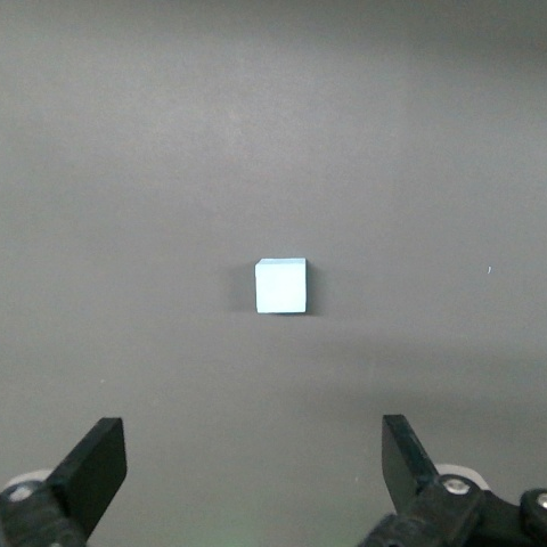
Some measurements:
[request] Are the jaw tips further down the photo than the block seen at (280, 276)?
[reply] Yes
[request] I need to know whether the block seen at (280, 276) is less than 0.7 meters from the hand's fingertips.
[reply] Yes
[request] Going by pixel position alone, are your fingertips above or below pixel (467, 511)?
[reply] Above
